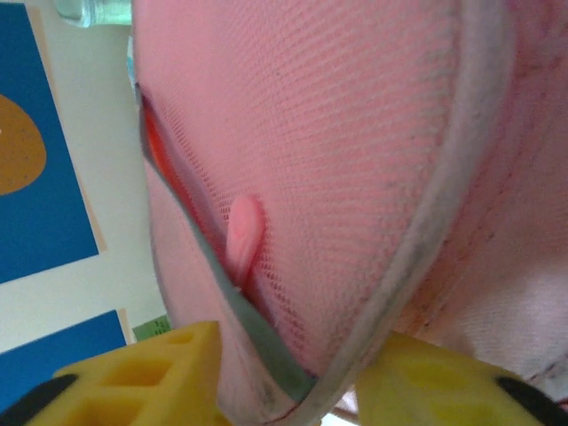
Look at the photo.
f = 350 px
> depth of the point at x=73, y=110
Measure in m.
~0.573 metres.
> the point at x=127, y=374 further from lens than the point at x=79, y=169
No.
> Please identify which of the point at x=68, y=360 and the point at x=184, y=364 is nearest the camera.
The point at x=184, y=364.
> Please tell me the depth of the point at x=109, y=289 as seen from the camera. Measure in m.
~0.682 metres.
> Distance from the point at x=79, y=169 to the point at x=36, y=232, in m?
~0.126 metres.
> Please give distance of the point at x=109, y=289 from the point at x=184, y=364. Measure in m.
~0.703 metres.
